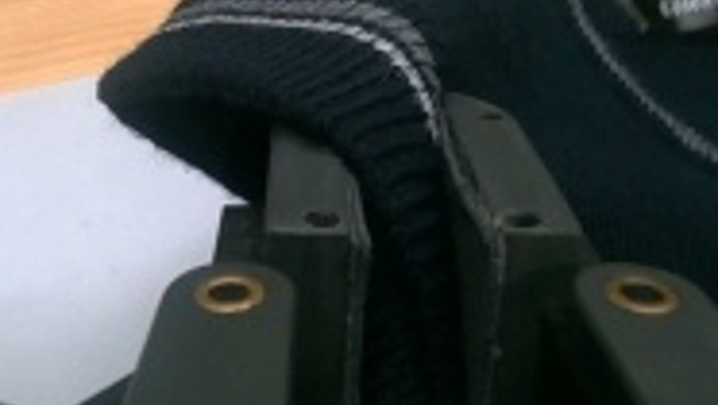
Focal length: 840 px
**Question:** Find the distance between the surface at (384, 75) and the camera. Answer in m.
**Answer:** The depth of the surface at (384, 75) is 0.111 m.

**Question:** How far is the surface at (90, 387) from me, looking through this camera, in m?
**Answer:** The surface at (90, 387) sits 0.211 m from the camera.

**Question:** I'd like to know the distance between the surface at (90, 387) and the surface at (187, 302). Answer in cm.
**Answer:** Measured point to point, the surface at (90, 387) and the surface at (187, 302) are 15.3 cm apart.

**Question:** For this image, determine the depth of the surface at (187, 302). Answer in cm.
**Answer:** In this image, the depth of the surface at (187, 302) is roughly 7.3 cm.

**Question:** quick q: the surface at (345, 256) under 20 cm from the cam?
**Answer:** yes

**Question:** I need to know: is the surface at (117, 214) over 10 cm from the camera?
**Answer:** yes

